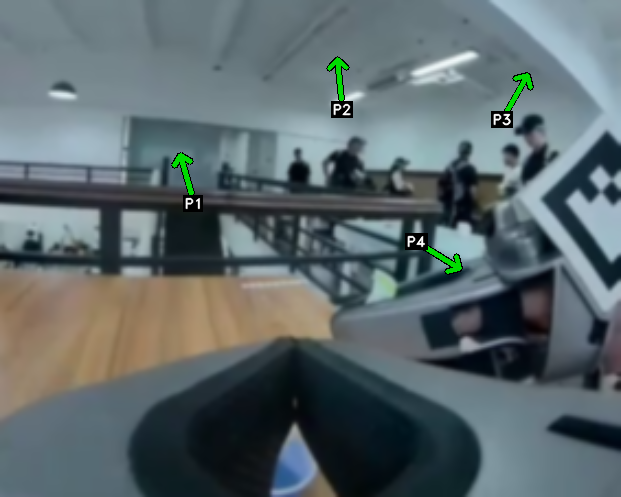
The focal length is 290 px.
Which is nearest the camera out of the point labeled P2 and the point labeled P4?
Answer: point labeled P4
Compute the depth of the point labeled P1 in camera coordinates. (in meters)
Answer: 5.92
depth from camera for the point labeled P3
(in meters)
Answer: 3.56
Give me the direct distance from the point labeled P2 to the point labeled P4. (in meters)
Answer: 5.76
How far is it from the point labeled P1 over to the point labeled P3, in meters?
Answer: 7.02
